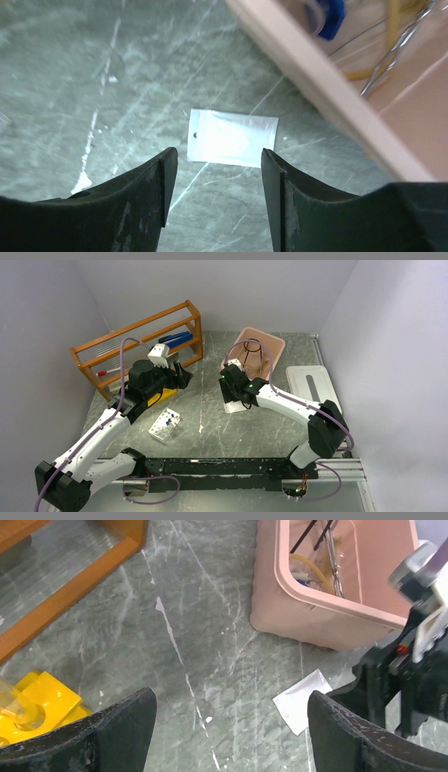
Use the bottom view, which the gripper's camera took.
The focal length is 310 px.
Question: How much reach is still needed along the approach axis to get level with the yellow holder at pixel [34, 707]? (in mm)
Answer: The yellow holder at pixel [34, 707]: 38mm.

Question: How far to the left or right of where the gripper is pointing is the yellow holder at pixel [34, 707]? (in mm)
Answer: My estimate is 156mm to the left.

